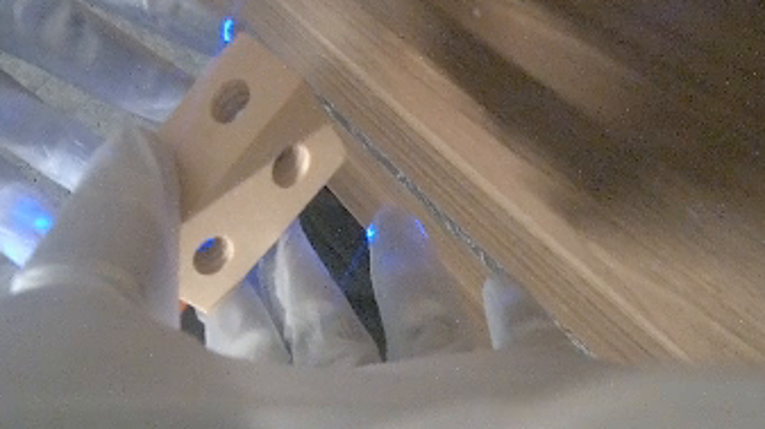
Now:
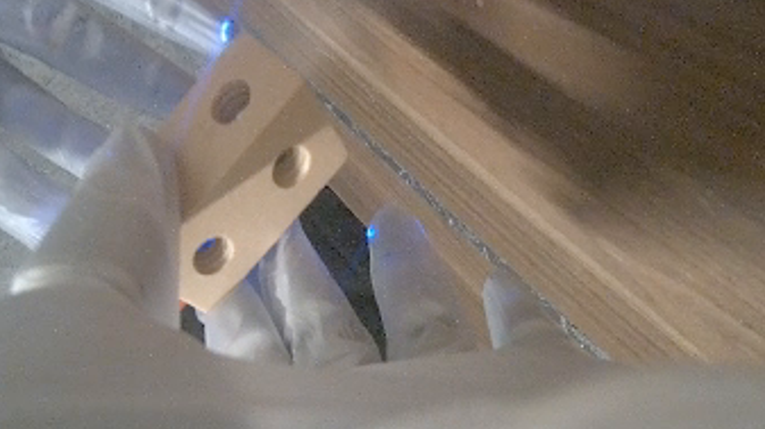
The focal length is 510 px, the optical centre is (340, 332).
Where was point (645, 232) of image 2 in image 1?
[636, 240]
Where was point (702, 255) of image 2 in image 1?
[690, 264]
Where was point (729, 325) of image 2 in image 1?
[717, 333]
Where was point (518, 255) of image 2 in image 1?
[513, 259]
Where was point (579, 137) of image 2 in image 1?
[572, 145]
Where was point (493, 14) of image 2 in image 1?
[488, 24]
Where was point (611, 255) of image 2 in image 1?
[603, 261]
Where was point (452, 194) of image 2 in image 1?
[448, 197]
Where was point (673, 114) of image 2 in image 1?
[661, 126]
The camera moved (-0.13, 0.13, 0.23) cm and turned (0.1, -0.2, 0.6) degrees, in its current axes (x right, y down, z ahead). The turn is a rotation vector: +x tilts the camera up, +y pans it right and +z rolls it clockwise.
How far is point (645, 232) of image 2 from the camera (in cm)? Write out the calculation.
In image 1: (636, 240)
Lens distortion: small, but non-square pixels can throw off triangulation
Depth ≈ 17.0 cm
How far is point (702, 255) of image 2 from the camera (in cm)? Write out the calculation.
In image 1: (690, 264)
Lens distortion: small
Corrected for the turn = (690, 264) rotated by (-0.1, 0.2, -0.6) degrees = (692, 261)
Parallax in x = 692 - 702 = -10 px
Pixels from centre = 692 - 340 = 352 px
Depth = (focal length * move right - pixels from centre * move ahead) / parallax = (510 * (-0.13) - 352 * 0.23) / (-10) = (-66.3 - 80.96) / (-10) = -147.26 / (-10) = 14.7 cm
